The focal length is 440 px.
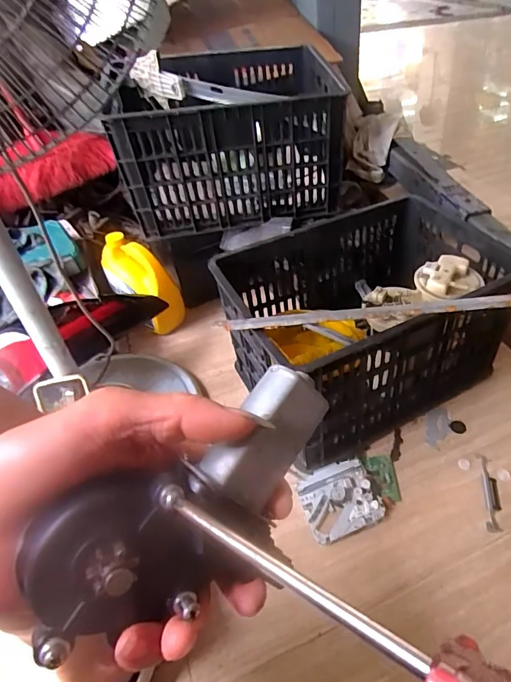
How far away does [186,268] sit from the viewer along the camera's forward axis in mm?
1103

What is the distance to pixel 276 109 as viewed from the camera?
82.6 cm

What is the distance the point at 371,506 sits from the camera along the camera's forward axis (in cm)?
70.9

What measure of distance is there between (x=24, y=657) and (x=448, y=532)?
609mm

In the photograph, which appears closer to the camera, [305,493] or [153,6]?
[153,6]

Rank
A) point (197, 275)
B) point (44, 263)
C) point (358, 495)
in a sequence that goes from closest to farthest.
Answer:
point (358, 495) < point (44, 263) < point (197, 275)

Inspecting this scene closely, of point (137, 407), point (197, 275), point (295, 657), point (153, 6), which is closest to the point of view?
point (137, 407)

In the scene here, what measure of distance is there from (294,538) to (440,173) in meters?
1.190

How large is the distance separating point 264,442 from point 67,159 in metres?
1.208

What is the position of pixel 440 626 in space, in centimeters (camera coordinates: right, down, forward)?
(25.3, 38.1, 57.4)

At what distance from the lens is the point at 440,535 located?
68.3cm

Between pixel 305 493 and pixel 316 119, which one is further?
pixel 316 119

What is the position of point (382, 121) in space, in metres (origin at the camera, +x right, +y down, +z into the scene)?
(0.488, -0.835, 1.565)

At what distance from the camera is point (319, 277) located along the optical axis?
98.6cm

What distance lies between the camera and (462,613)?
58.5 cm

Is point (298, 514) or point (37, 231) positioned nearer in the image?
point (298, 514)

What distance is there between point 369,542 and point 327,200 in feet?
2.329

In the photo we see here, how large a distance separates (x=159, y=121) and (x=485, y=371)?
2.587 feet

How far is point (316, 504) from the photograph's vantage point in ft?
2.411

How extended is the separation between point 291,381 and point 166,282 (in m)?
0.856

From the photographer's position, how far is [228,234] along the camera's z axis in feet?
3.371

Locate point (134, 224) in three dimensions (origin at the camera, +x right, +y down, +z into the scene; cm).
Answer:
(-34.0, -34.6, 132.4)

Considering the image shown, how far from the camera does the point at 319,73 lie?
3.265 feet
